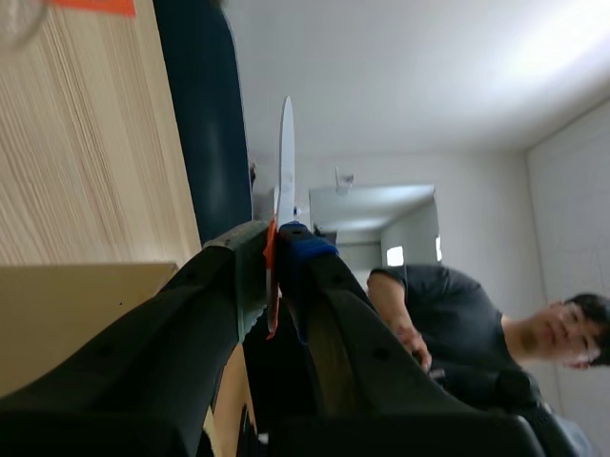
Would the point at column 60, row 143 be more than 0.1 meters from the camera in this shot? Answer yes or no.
yes

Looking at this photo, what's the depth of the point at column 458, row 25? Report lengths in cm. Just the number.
153.0

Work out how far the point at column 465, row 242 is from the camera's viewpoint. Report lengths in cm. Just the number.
283.1

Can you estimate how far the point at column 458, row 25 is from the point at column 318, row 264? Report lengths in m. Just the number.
1.771

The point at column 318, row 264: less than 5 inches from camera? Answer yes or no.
yes

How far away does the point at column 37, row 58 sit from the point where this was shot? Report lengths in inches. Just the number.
9.4

